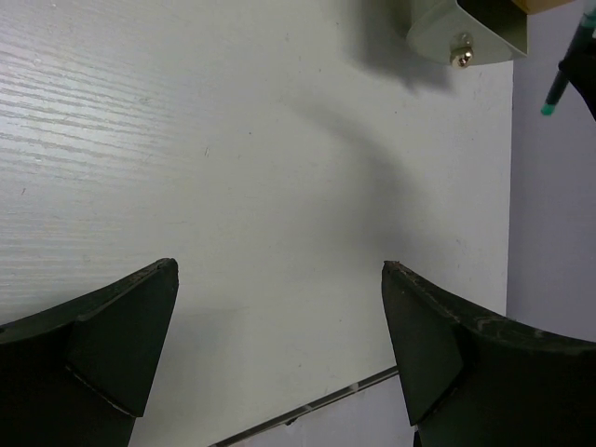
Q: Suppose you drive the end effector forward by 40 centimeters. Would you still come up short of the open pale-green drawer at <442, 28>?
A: No.
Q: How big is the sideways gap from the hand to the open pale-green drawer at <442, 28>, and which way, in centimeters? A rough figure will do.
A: 14 centimeters to the right.
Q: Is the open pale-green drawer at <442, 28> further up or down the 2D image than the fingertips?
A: Up.
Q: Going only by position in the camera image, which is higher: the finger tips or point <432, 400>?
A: The finger tips.
